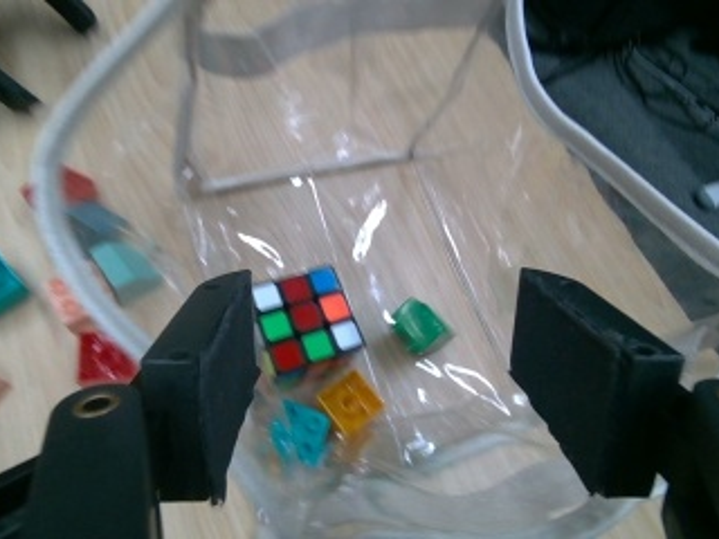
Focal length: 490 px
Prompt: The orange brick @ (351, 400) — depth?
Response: Somewhere near 30.7 cm.

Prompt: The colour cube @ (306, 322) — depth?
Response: Somewhere near 28.5 cm.

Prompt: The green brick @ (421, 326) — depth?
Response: Somewhere near 32.6 cm.

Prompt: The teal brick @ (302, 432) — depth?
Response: Somewhere near 29.3 cm.

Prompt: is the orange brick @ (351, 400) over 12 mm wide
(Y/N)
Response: Y

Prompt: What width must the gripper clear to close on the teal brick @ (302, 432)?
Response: About 3.5 cm across.

